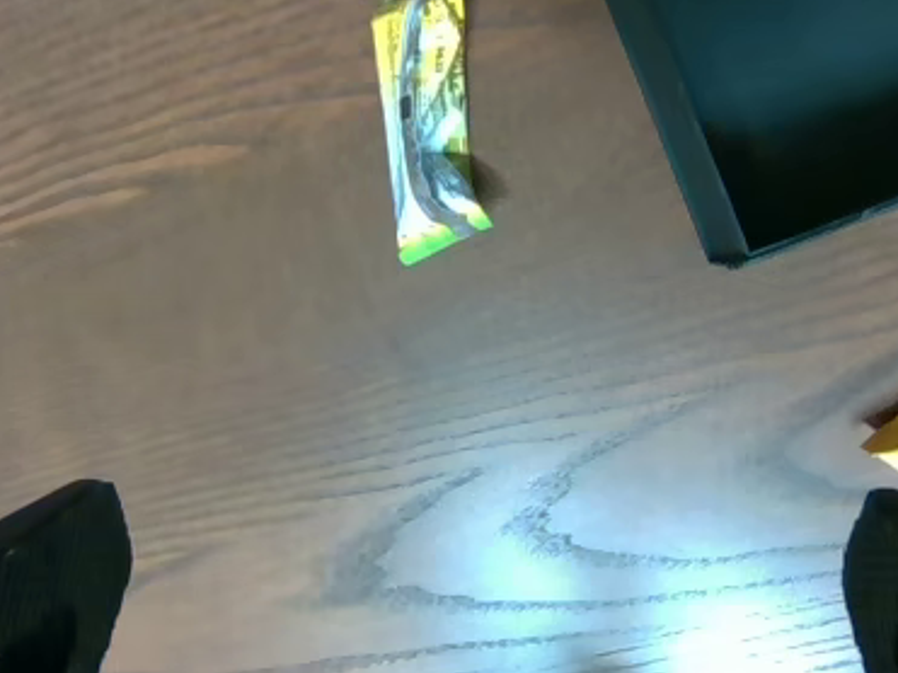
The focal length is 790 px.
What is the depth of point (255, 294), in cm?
38.9
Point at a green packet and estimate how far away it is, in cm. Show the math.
Position in the image: (417, 25)
Endpoints: (386, 129), (466, 120)
Apparent size = √((466 - 386)² + (129 - 120)²) = 81 px
True size ≈ 3.7 cm
Distance = focal length × true size / apparent size = 790 × 3.7 / 81 = 36.1 cm
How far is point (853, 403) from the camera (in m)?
0.34
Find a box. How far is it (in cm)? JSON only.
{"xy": [858, 85], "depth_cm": 34.0}
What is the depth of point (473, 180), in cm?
37.0
